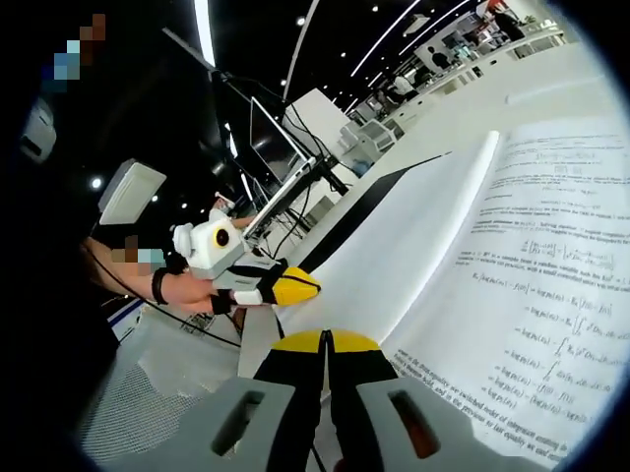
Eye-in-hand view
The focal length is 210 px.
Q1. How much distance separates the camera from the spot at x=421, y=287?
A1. about 4.3 in

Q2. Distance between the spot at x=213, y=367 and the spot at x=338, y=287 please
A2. about 8.9 in

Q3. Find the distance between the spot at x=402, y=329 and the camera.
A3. about 3.8 in

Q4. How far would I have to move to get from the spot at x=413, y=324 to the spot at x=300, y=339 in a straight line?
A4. about 2.3 in

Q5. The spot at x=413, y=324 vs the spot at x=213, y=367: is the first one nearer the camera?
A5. yes

